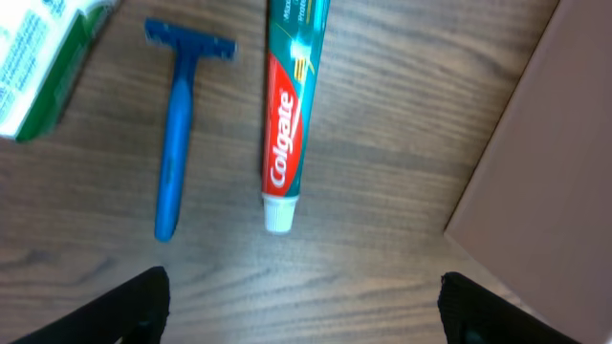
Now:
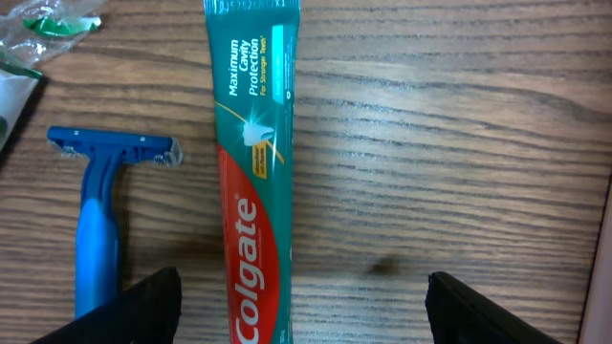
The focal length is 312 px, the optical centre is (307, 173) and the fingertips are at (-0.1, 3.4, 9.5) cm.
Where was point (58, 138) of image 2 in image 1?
[153, 29]
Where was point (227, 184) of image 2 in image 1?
[275, 81]
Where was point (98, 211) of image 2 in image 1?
[186, 89]
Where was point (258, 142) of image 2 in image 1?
[300, 56]
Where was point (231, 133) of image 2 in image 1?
[281, 45]
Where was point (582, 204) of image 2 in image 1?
[481, 128]
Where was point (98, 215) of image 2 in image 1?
[187, 92]
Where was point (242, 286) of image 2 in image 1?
[278, 148]
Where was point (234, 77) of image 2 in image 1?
[288, 4]
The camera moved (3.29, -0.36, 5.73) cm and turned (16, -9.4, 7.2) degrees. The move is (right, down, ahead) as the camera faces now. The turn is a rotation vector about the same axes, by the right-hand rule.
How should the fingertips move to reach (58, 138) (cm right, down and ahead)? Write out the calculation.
Match in image 1: (153, 29)
Lens distortion: small
Corrected for the turn = (153, 29) rotated by (-16, 9.4, -7.2) degrees = (212, 145)
Disparity in x = 212 - 58 = 154 px
Pixels from centre = 212 - 307 = -95 px
Depth = (focal length * move right - pixels from centre * move ahead) / disparity = (312 * 3.29 - (-95) * 5.73) / 154 = (1026.48 - (-544.35)) / 154 = 1570.83 / 154 = 10.2 cm
Right of the camera = (x - centre x) * depth / focal length = (58 - 307) * 10.2 / 312 = -8.1 cm
Down from the camera = (y - centre y) * depth / focal length = (138 - 173) * 10.2 / 312 = -1.1 cm
From the fingertips = (right, down, depth) - fingertips = (-8.1, -1.1, 10.2) - (-0.1, 3.4, 9.5) = (-8.0, -4.5, 0.7) cm
Between the fingers? no
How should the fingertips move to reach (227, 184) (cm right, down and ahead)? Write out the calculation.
Match in image 1: (275, 81)
Lens distortion: small
Corrected for the turn = (275, 81) rotated by (-16, 9.4, -7.2) degrees = (321, 172)
Disparity in x = 321 - 227 = 94 px
Pixels from centre = 321 - 307 = 14 px
Depth = (focal length * move right - pixels from centre * move ahead) / disparity = (312 * 3.29 - 14 * 5.73) / 94 = (1026.48 - 80.22) / 94 = 946.26 / 94 = 10.1 cm
Right of the camera = (x - centre x) * depth / focal length = (227 - 307) * 10.1 / 312 = -2.6 cm
Down from the camera = (y - centre y) * depth / focal length = (184 - 173) * 10.1 / 312 = 0.4 cm
From the fingertips = (right, down, depth) - fingertips = (-2.6, 0.4, 10.1) - (-0.1, 3.4, 9.5) = (-2.5, -3.0, 0.6) cm
Between the fingers? no
